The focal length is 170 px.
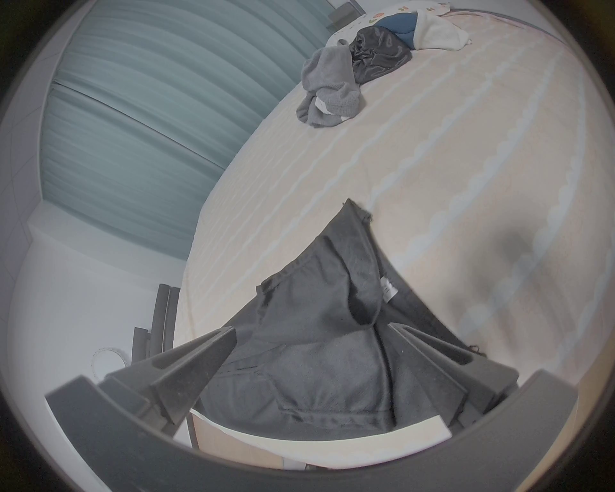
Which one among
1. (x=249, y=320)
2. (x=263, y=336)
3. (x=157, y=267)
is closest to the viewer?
(x=263, y=336)

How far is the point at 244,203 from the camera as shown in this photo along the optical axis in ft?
1.551

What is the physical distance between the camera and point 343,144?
0.813 feet

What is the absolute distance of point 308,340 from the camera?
166mm

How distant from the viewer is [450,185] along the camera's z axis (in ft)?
0.401

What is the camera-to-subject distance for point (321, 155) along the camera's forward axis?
279mm

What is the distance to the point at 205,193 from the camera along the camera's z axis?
1.519 metres

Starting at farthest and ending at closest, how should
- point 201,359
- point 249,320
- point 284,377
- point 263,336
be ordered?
1. point 249,320
2. point 263,336
3. point 284,377
4. point 201,359

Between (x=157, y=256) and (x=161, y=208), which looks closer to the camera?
(x=161, y=208)

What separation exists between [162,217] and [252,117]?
155.4cm

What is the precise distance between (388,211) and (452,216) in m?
0.064

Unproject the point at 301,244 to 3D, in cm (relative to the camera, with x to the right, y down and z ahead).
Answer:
(-0.7, -0.2, 23.5)

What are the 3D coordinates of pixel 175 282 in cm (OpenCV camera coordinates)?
(-189.6, 52.7, 195.9)

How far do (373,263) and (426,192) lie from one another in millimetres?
90

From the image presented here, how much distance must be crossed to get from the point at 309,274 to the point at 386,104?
0.303 meters

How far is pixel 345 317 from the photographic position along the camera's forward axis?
146 millimetres

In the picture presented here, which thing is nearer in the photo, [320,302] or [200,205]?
[320,302]

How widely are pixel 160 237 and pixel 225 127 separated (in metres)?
1.704

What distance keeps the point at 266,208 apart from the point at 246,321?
0.232 meters

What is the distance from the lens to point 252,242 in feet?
1.126

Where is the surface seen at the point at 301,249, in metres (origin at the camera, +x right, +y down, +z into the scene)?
(-0.008, 0.004, 0.231)

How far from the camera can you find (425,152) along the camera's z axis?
0.484 ft
